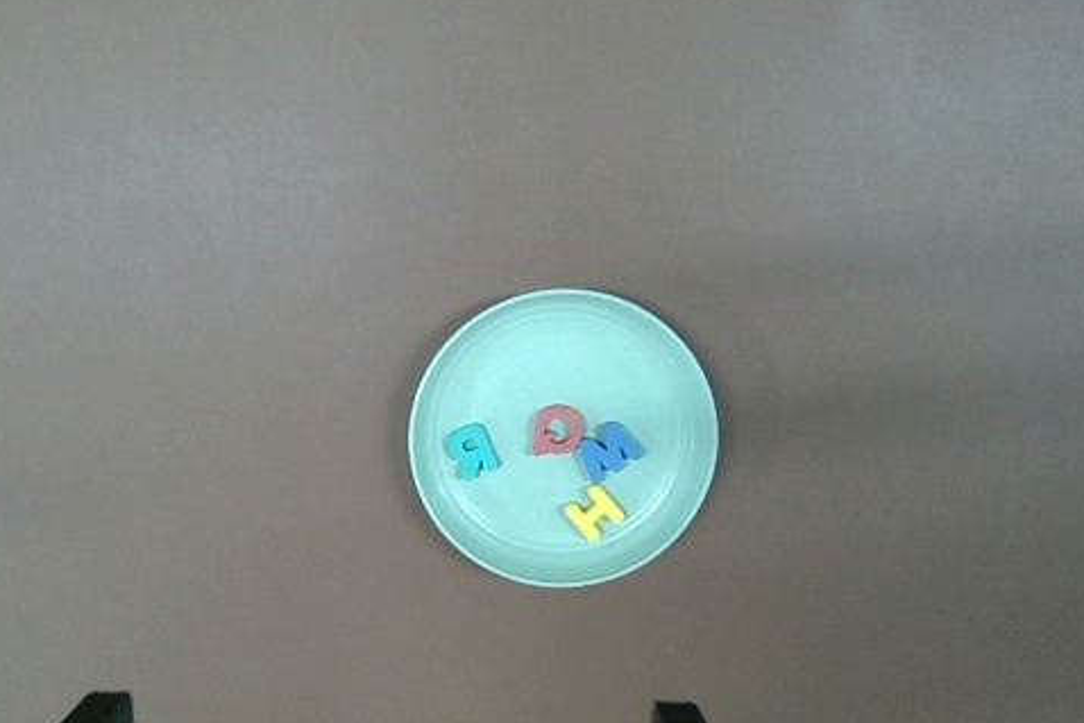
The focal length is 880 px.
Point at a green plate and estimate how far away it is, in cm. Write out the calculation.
Location: (586, 352)
Edges: (409, 438), (717, 438)
Span in the image = 717 − 409 = 308 px
Real span ≈ 20.1 cm
Distance from the camera = focal length × real span ÷ span in the image = 880 × 20.1 ÷ 308 = 57.4 cm
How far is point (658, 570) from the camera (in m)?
0.617
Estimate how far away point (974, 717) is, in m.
0.629
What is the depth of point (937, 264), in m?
0.565
